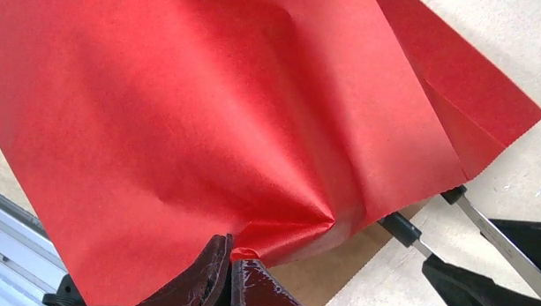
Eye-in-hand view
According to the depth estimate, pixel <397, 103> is 19 cm from the camera.
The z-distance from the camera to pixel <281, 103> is 18 cm.
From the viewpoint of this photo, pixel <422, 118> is 19 cm away.
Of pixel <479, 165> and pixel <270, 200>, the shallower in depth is pixel <270, 200>.
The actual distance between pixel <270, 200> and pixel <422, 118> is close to 8 cm.
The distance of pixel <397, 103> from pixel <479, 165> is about 6 cm.
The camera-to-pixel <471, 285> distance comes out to 17 cm.
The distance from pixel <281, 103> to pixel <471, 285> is 12 cm.
